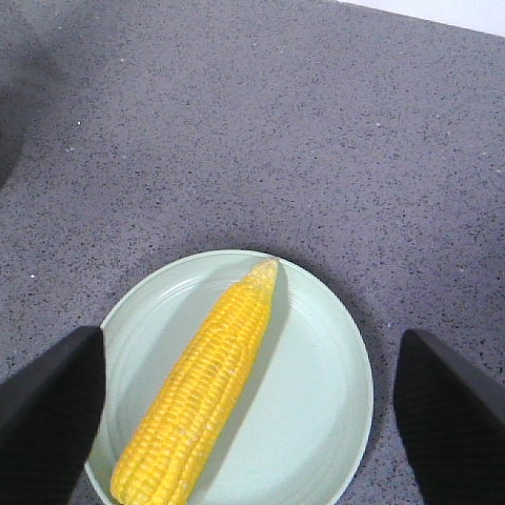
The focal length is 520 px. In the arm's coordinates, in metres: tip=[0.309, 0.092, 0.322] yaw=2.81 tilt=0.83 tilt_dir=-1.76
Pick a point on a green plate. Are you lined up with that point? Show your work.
Green plate: at (290, 446)
Spot straight below the gripper: (304, 447)
Gap right in the image ≈ -0.009 m
Gap up in the image ≈ 0.000 m
Image right, in the arm's axes = (cos(yaw), sin(yaw)) = (cos(2.81), sin(2.81)) = (-0.946, 0.326)
Image up, in the arm's axes = (-sin(yaw), cos(yaw)) = (-0.326, -0.946)
Move = gap right × image right + gap up × image up = -0.009 × (-0.946, 0.326) + 0.000 × (-0.326, -0.946) = (0.009, -0.003) m
New position = tip + move = (0.309, 0.092) + (0.009, -0.003) = (0.318, 0.089) m
Length of the move = √(0.009² + (-0.003)²) = 0.009 m
Lined up (within 0.02 m)? 0.009 < 0.02, so yes
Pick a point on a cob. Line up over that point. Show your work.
Cob: at (162, 462)
Spot straight below the gripper: (304, 447)
Gap right in the image ≈ -0.080 m
Gap up in the image ≈ -0.011 m
Image right, in the arm's axes = (cos(yaw), sin(yaw)) = (cos(2.81), sin(2.81)) = (-0.946, 0.326)
Image up, in the arm's axes = (-sin(yaw), cos(yaw)) = (-0.326, -0.946)
Move = gap right × image right + gap up × image up = -0.080 × (-0.946, 0.326) + (-0.011) × (-0.326, -0.946) = (0.079, -0.016) m
New position = tip + move = (0.309, 0.092) + (0.079, -0.016) = (0.388, 0.076) m
Length of the move = √(0.079² + (-0.016)²) = 0.081 m
Lined up before the move (within 0.02 m)? 0.081 ≥ 0.02, so no
